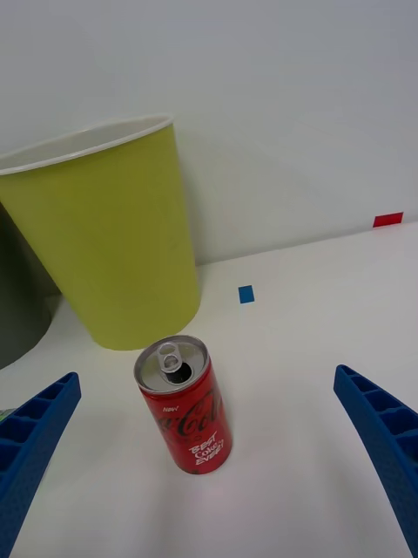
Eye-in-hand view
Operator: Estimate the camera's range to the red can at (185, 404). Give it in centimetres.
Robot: about 21.9 centimetres
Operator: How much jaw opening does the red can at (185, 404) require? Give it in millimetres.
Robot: about 48 millimetres
